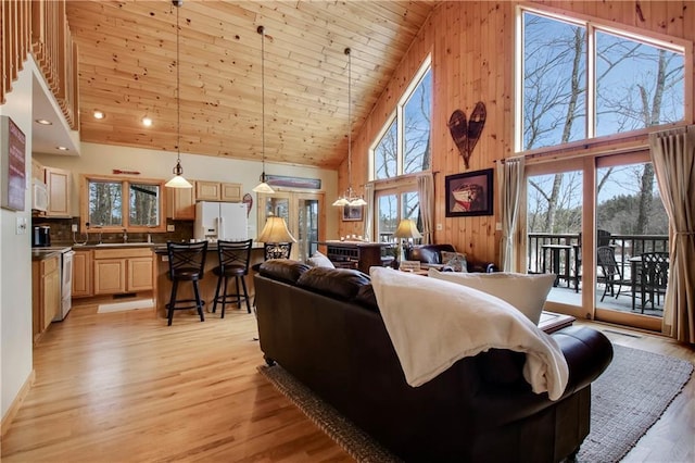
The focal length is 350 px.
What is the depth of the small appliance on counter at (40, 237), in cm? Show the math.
Edges: (41, 225), (41, 247)
Actual size: about 29.1 cm
Size in the image = 247 - 225 = 22 px
Depth = focal length * actual size / size in the image = 350 * 29.1 / 22 = 463.0 cm
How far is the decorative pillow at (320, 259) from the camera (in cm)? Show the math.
Edges: (306, 262), (334, 265)
Actual size: about 26.6 cm
Size in the image = sqrt((334 - 306)^2 + (265 - 262)^2) = 28 px
Depth = focal length * actual size / size in the image = 350 * 26.6 / 28 = 332.5 cm
